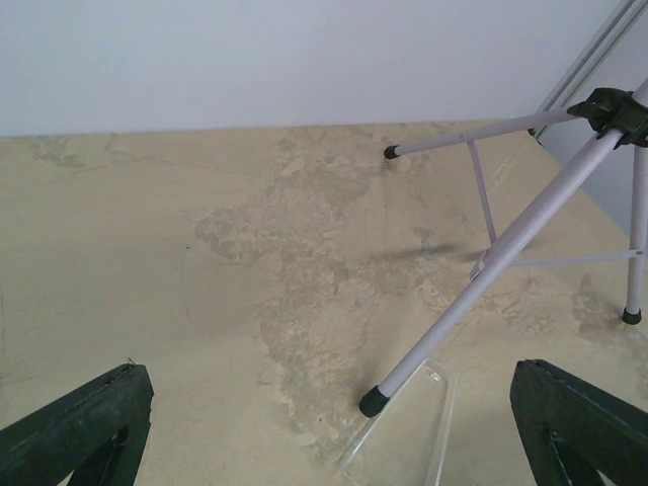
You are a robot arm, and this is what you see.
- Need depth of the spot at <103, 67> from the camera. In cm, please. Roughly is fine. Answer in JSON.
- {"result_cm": 43}
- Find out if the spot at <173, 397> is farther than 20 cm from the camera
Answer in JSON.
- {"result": true}
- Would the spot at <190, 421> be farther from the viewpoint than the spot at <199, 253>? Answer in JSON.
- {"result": false}
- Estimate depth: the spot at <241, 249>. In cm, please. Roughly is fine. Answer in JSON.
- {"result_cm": 44}
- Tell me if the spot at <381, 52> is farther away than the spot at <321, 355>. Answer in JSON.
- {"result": true}
